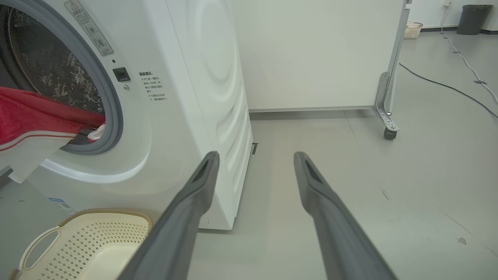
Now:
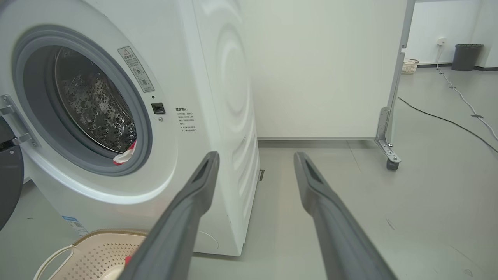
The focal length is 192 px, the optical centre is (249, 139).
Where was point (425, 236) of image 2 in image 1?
[420, 205]
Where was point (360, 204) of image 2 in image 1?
[355, 175]
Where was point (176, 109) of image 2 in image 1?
[140, 74]
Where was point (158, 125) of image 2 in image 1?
[124, 94]
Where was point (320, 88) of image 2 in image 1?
[315, 52]
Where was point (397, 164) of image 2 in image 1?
[394, 133]
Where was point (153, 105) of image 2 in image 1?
[115, 70]
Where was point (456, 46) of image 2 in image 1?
[464, 7]
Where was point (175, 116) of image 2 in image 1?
[140, 82]
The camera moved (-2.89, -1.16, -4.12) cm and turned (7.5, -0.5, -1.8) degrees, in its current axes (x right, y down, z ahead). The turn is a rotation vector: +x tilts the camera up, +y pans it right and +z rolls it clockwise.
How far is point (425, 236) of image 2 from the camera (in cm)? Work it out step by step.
In image 1: (420, 205)
Lens distortion: too large to triangulate
Depth: about 54.3 cm
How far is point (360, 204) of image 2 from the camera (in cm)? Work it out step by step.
In image 1: (355, 175)
Lens distortion: small
Corrected for the turn = (355, 175) rotated by (-7.5, 0.5, 1.8) degrees = (359, 206)
Shift in y = 206 - 204 = 2 px, too small to triangulate
Depth: about 68.0 cm
